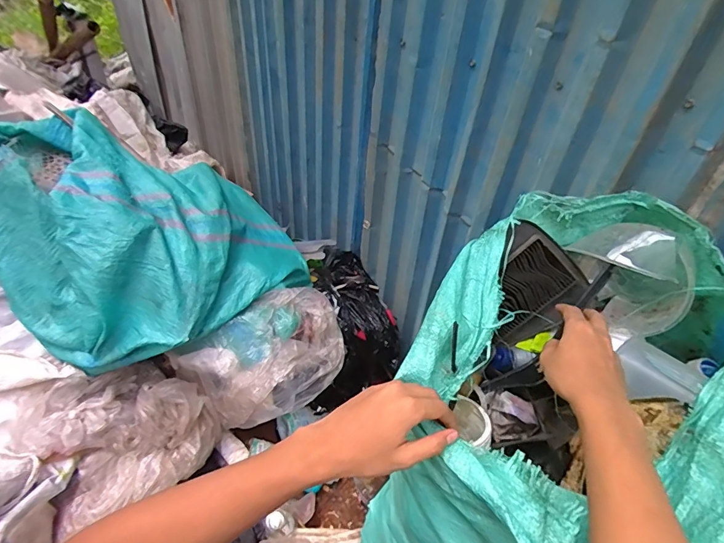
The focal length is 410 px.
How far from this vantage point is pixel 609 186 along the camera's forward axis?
58.0cm

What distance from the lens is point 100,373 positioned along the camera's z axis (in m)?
0.906

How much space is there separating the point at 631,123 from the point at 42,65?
8.339 feet

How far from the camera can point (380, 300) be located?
1.124m

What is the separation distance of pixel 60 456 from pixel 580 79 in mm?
1161

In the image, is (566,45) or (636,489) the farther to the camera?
(566,45)

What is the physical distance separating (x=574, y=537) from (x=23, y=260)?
3.456 ft

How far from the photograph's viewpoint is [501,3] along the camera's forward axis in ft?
1.952

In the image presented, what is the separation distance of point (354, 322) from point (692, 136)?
75.8 cm

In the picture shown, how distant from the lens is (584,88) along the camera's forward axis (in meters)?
0.566

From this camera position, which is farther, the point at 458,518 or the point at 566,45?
the point at 566,45

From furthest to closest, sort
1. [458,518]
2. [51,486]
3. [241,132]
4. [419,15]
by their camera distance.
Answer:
1. [241,132]
2. [51,486]
3. [419,15]
4. [458,518]

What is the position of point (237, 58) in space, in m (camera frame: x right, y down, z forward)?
(-0.398, -0.677, 1.279)

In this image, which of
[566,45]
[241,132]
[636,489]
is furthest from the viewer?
[241,132]

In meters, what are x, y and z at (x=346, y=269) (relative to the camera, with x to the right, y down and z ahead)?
(-0.046, -0.004, 1.197)

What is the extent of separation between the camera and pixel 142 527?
32.0 centimetres

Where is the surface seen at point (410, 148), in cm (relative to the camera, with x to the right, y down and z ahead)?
(10.1, -25.8, 86.0)

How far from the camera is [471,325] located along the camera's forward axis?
0.494m

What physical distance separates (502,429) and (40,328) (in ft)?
3.079

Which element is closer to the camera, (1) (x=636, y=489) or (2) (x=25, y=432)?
(1) (x=636, y=489)

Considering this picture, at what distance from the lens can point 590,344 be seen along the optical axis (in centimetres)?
40.4

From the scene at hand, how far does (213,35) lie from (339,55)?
619 millimetres

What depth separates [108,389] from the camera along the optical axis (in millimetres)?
910
